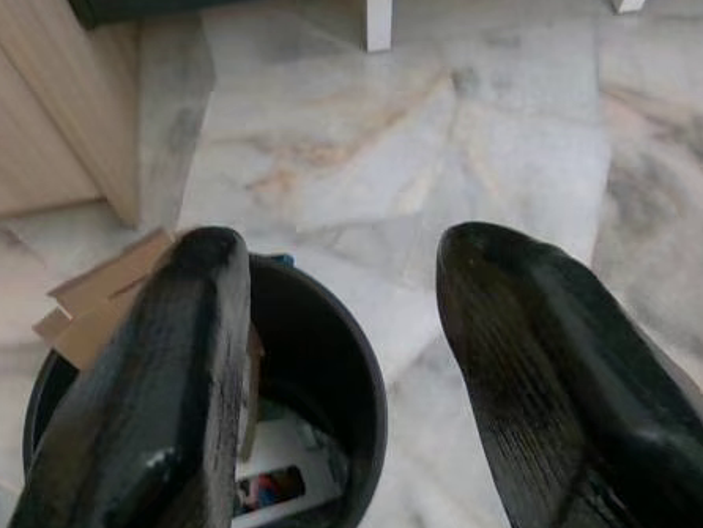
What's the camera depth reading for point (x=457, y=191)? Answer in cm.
91.6cm

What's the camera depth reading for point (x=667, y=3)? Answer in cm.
102.4cm

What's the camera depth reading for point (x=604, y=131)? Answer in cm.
94.4cm

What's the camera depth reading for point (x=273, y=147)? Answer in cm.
95.7cm

